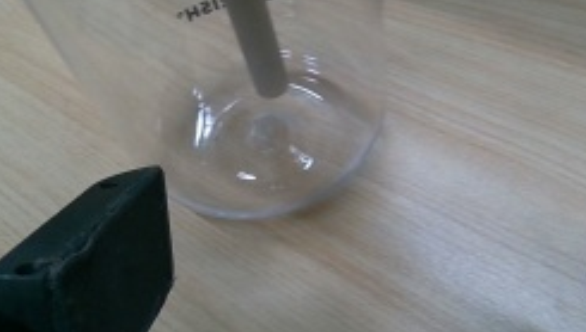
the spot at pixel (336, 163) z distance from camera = 148 mm
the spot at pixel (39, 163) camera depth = 170 mm
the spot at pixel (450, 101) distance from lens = 156 mm
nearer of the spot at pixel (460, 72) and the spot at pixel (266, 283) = The spot at pixel (266, 283)
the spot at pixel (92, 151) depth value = 169 mm
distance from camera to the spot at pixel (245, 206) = 144 mm
